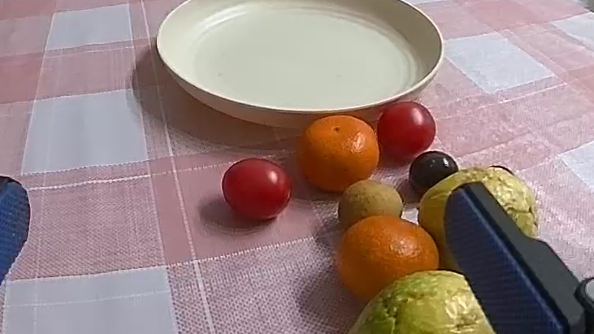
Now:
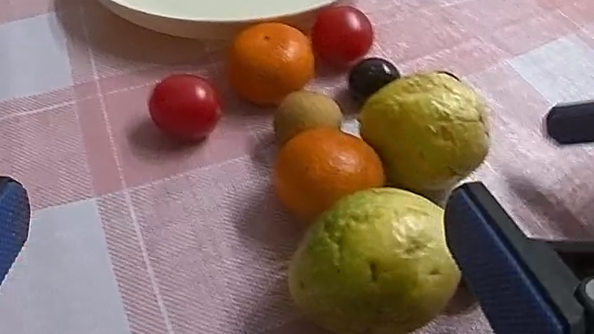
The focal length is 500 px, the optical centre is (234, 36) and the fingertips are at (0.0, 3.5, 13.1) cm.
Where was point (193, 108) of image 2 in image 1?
[264, 191]
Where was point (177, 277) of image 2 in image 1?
out of view
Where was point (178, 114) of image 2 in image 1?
[249, 195]
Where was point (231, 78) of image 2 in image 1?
[302, 165]
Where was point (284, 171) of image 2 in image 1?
[346, 253]
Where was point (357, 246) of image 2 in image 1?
[412, 320]
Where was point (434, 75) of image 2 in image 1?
[489, 168]
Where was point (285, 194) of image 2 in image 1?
[346, 274]
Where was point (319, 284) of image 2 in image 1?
out of view
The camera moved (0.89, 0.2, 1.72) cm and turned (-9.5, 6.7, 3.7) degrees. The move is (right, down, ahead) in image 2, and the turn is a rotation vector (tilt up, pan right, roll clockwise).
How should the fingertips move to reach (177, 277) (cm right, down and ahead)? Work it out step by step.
Same point in image 1: out of view, so can't triangulate
Depth by eye ≈ 16.8 cm
Right of the camera ≈ -2.1 cm
Down from the camera ≈ 8.9 cm
Offset = (right, down, depth) − fingertips = (-2.1, 8.9, 16.8) − (0.0, 3.5, 13.1) = (-2.1, 5.4, 3.7) cm
Between the fingers? no
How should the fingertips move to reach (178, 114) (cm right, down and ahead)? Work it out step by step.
Same point in image 1: (249, 195)
Lens distortion: too large to triangulate
Depth by eye ≈ 21.1 cm
Right of the camera = (x − centre x) × depth ÷ focal length = (178 − 234) × 21.1 ÷ 500 = -2.4 cm
Down from the camera = (y − centre y) × depth ÷ focal length = (114 − 36) × 21.1 ÷ 500 = 3.3 cm
Offset = (right, down, depth) − fingertips = (-2.4, 3.3, 21.1) − (0.0, 3.5, 13.1) = (-2.4, -0.2, 8.0) cm
Between the fingers? no
